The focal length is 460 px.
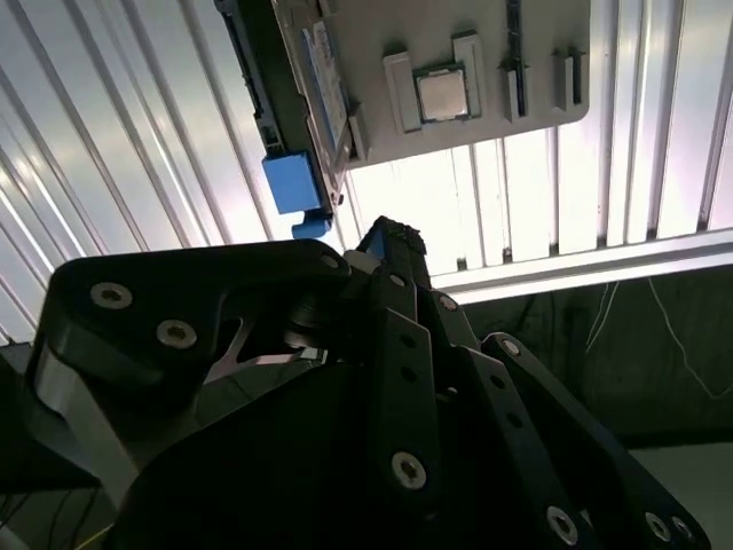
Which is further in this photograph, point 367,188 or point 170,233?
point 170,233

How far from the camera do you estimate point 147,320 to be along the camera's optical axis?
7.2 cm

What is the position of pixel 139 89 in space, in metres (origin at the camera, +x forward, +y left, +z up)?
(0.342, 0.171, 0.139)

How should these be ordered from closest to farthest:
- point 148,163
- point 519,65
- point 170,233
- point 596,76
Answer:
point 519,65
point 596,76
point 148,163
point 170,233

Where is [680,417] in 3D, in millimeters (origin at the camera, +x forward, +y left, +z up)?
(1664, -1173, -536)

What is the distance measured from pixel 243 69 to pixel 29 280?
390 millimetres

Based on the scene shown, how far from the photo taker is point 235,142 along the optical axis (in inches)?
14.15

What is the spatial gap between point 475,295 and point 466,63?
20.3cm

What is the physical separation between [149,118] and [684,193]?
0.429 metres

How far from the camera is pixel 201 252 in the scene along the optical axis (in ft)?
0.304

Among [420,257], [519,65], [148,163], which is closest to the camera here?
[420,257]

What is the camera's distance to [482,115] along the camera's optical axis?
0.322 metres

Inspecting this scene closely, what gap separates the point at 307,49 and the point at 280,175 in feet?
0.210

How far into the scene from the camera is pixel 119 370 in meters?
0.067

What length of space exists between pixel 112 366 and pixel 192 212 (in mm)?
352

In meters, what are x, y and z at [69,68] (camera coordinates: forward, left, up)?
(0.336, 0.221, 0.153)

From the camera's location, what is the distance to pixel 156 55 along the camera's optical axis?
328 mm

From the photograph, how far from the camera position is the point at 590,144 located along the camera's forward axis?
1.137 ft

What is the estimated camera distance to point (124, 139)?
362 millimetres

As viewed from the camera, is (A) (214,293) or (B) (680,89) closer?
(A) (214,293)

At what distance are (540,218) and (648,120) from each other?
104 mm

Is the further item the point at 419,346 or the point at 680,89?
the point at 680,89

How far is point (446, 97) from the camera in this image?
12.47 inches
